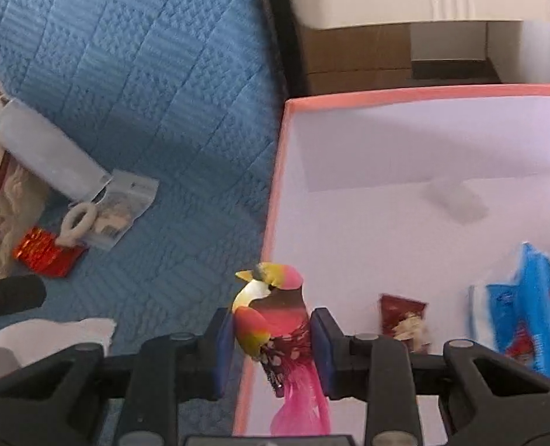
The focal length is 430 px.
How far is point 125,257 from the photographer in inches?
18.33

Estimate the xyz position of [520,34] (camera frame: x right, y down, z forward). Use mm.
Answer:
(603, -460, 868)

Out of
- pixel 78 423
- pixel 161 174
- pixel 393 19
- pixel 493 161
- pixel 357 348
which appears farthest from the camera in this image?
pixel 161 174

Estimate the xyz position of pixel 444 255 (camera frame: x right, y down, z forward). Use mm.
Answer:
(158, 30, 383)

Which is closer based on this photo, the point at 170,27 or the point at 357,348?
the point at 357,348

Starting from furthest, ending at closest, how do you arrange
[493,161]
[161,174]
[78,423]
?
[161,174]
[493,161]
[78,423]

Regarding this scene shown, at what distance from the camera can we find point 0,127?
1.461ft

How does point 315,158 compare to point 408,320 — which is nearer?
point 408,320

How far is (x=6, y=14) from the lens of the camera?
1.298ft

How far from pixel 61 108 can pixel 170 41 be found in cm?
18.4

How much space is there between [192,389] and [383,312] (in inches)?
10.31

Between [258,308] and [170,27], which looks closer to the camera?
[258,308]

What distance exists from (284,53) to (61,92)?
0.279 m

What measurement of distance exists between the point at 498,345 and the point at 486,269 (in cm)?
8.5

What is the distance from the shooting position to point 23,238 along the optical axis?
1.635 ft

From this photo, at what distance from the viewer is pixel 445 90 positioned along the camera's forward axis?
14.83 inches

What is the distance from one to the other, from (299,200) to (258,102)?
0.108 m

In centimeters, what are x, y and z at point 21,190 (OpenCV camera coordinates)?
(-33.4, -4.2, 50.5)

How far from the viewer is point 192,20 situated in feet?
1.255

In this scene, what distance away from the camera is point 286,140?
36.6 centimetres

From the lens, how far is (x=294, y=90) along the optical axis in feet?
1.352

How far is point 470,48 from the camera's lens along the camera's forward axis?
1.201 metres

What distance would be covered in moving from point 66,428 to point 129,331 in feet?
1.178
